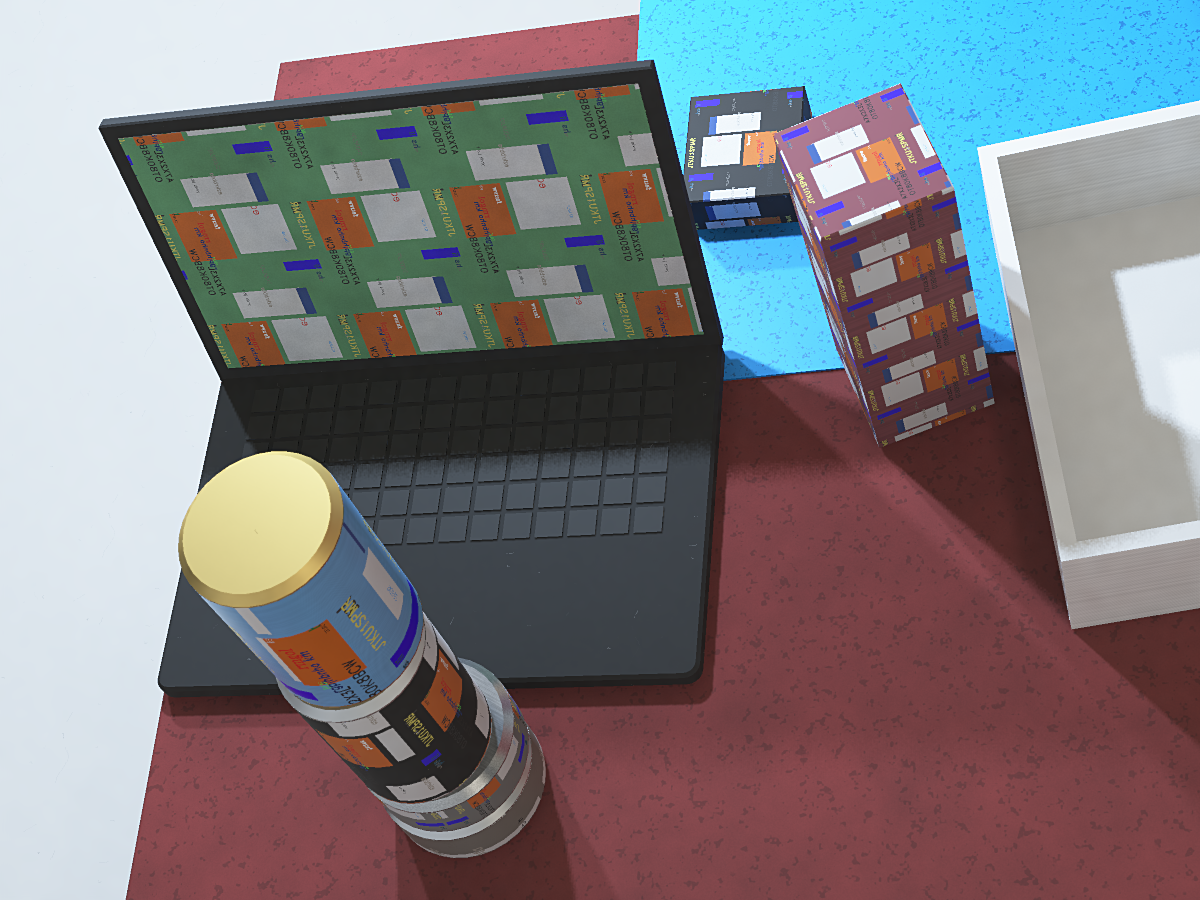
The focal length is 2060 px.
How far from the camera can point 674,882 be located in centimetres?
104.0

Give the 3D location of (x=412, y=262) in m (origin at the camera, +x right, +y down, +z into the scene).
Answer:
(-0.107, -0.107, 1.174)

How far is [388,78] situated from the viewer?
4.534 feet

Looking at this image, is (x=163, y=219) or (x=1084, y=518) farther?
(x=163, y=219)

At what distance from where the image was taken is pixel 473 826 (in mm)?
1047

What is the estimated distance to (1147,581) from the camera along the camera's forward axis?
1.013 metres

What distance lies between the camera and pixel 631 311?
3.858 ft

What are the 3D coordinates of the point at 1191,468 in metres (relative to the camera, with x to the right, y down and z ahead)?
(0.309, 0.010, 1.078)

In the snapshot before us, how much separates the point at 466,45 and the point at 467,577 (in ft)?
1.353

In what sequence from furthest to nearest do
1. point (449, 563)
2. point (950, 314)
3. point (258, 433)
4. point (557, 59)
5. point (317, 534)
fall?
point (557, 59) → point (258, 433) → point (449, 563) → point (950, 314) → point (317, 534)

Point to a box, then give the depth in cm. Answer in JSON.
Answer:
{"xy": [740, 157], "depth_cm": 123.0}

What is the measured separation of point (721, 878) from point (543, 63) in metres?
0.574

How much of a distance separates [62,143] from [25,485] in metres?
0.491

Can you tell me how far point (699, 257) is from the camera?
3.741 ft

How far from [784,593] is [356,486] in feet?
0.864

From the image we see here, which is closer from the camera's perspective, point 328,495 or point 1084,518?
point 328,495

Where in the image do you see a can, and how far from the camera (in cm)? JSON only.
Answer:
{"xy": [301, 578], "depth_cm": 84.1}

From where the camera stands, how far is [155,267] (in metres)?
2.375

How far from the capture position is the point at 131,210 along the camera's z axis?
2.432m
